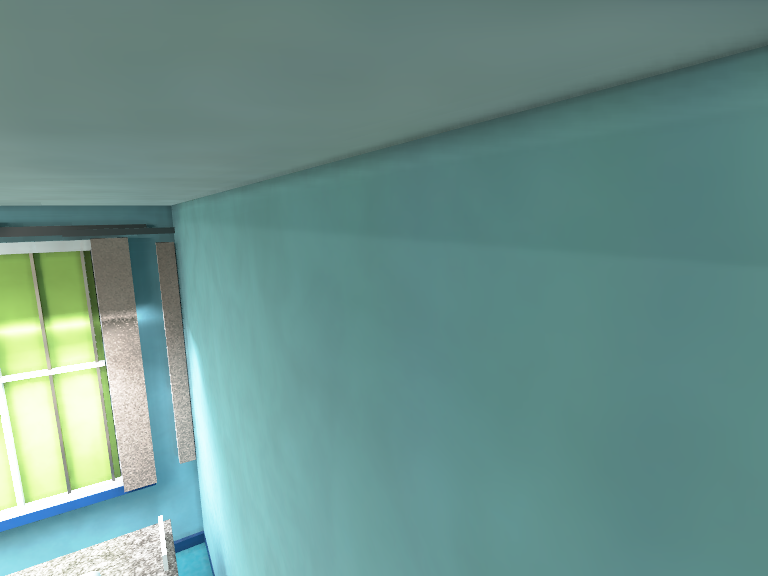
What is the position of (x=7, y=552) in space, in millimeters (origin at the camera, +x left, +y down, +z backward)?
(2950, 2072, -3260)

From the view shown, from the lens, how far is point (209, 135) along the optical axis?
489 millimetres

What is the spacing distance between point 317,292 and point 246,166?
0.28 metres

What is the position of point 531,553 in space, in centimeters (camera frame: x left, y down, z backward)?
(-15.5, 28.0, -43.8)

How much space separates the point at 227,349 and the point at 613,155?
6.025 feet

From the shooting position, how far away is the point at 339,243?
30.03 inches

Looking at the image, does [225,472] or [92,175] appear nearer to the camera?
[92,175]

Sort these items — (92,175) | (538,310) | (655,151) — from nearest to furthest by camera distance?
(655,151) → (538,310) → (92,175)

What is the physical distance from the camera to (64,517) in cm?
342.6

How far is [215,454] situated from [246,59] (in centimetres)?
286.3

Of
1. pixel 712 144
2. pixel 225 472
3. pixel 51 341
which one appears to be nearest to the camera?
pixel 712 144

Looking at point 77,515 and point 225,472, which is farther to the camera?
point 77,515

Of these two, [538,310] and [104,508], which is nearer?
[538,310]

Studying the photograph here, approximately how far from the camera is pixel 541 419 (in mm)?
409

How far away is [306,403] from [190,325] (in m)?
2.50

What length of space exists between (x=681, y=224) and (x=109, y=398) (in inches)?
162.08

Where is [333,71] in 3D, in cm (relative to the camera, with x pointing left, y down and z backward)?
(3.3, -14.4, -27.6)

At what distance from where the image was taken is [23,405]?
314.9cm

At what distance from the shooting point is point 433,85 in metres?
0.31

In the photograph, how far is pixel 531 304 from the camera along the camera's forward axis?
405 millimetres

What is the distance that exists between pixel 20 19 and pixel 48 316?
3799 mm

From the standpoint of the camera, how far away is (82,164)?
2.428ft

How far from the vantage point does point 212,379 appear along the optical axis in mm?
2415
